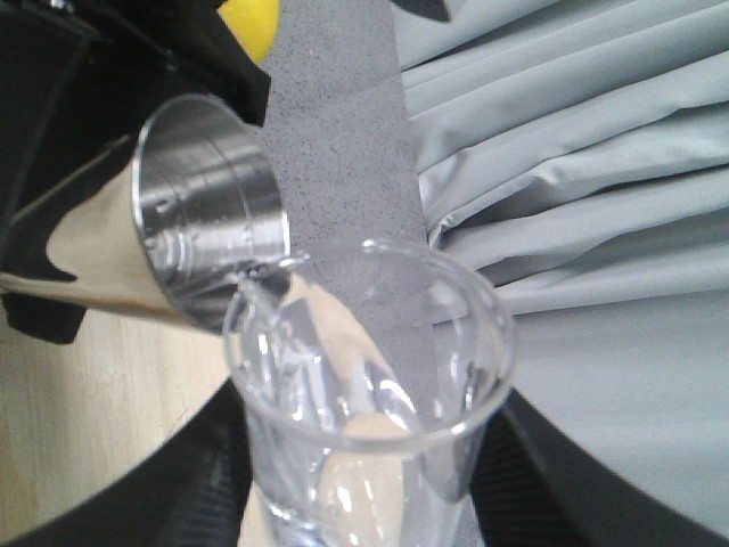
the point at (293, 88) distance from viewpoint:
42.0cm
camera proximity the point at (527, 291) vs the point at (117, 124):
the point at (117, 124)
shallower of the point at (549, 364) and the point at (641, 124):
the point at (641, 124)
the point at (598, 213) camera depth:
51.7cm
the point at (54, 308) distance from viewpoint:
14.3cm
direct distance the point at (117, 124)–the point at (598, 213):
46.6cm
